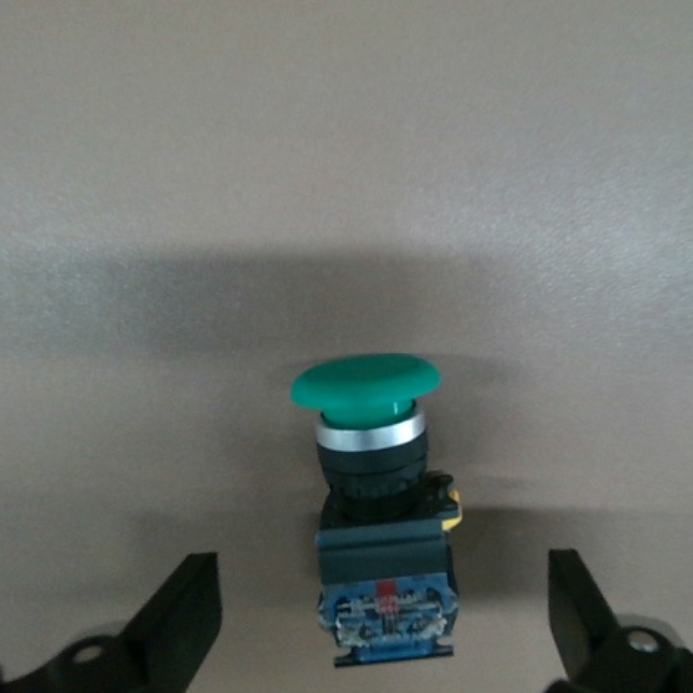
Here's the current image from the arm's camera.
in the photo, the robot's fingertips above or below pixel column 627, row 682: Above.
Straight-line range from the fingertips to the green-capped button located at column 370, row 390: 0.056 m.
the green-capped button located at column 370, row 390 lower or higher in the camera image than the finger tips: Higher.
